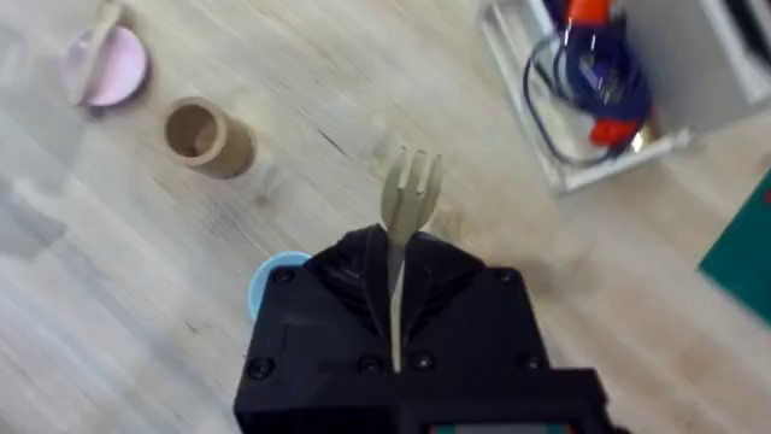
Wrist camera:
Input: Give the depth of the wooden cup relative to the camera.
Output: 0.390 m
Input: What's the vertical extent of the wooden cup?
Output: 0.058 m
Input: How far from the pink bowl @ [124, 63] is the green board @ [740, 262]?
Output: 0.597 m
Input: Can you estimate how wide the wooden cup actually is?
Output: 0.053 m
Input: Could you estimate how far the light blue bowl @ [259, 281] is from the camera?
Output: 0.391 m
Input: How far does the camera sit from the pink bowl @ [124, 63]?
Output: 0.412 m
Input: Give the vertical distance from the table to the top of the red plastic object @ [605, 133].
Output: 0.051 m
